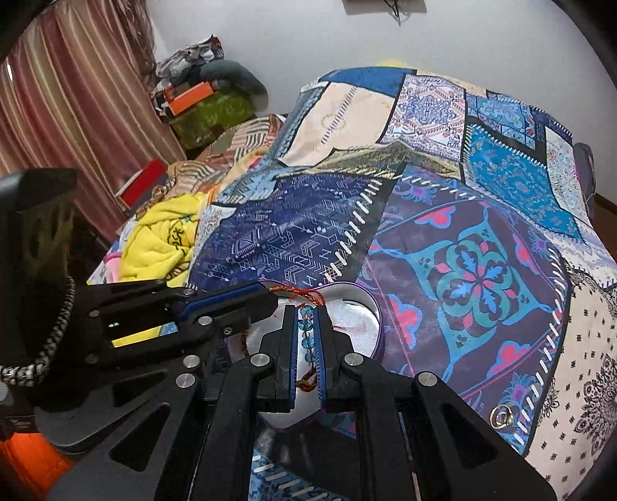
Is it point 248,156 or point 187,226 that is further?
point 248,156

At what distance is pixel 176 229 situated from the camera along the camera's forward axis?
1.393ft

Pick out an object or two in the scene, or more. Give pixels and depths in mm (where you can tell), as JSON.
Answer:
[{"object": "jewelry box", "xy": [359, 328], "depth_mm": 131}, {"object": "beaded bracelet", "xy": [305, 326]}]

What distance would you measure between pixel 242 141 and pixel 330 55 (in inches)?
30.42

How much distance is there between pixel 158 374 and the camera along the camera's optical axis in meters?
0.073

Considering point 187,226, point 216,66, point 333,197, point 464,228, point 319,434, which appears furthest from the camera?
point 216,66

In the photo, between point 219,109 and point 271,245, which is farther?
point 219,109

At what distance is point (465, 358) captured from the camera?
0.123m

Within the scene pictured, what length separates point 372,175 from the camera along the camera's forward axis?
232 millimetres

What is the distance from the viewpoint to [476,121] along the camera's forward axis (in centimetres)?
34.6

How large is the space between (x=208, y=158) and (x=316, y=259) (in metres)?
0.966

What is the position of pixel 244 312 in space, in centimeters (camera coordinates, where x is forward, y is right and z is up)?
(12.4, -3.1, -3.1)

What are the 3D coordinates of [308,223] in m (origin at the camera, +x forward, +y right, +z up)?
(0.213, 0.007, 0.028)

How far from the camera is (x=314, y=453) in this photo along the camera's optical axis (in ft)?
0.370

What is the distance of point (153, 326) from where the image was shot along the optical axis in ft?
0.387

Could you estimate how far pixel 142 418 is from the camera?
0.044 meters

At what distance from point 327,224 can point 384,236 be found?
5.2 centimetres

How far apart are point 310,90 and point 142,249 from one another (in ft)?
1.759
